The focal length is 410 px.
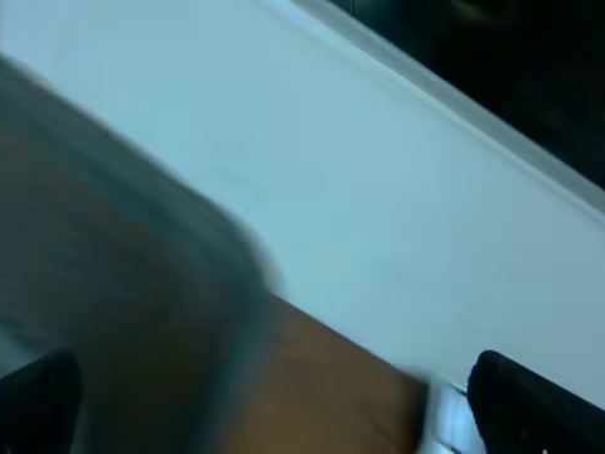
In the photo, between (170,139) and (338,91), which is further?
(170,139)

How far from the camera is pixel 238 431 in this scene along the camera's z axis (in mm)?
463

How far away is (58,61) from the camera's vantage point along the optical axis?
500 mm

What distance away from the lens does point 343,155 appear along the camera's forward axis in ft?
1.629

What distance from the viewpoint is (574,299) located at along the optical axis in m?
0.541

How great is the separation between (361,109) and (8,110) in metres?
0.339

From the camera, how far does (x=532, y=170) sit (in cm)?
47.7

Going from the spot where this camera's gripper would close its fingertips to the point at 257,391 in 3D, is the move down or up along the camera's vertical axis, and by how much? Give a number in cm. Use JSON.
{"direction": "down", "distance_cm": 17.3}

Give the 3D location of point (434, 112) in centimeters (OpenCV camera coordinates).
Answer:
(14.3, -12.5, 45.9)

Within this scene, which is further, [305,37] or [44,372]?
[305,37]

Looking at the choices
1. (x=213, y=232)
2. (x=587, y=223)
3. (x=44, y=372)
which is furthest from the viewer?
(x=587, y=223)

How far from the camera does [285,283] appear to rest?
612 millimetres

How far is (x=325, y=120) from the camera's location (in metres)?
0.481

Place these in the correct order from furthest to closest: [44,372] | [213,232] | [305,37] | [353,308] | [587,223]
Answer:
[353,308], [587,223], [305,37], [213,232], [44,372]

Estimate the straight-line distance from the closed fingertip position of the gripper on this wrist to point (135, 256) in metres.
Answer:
0.241

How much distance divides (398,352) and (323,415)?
16.8 cm

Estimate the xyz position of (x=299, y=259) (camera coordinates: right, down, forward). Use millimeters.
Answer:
(-6, 46, 585)

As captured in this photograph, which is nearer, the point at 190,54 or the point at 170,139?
the point at 190,54

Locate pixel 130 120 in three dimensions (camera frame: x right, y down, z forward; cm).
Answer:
(-22.8, -14.1, 52.6)

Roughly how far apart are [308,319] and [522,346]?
303 millimetres

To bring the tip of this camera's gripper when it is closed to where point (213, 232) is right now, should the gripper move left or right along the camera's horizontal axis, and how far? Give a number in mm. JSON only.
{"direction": "left", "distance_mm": 52}

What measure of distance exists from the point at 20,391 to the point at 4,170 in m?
0.292

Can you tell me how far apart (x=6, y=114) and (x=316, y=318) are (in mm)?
486

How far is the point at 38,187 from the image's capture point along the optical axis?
29.8cm

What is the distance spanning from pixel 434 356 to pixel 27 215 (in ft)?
1.857

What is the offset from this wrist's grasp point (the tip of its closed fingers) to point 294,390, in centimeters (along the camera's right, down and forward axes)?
(-0.4, 18.2, 44.6)

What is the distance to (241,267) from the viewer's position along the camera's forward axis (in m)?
0.270
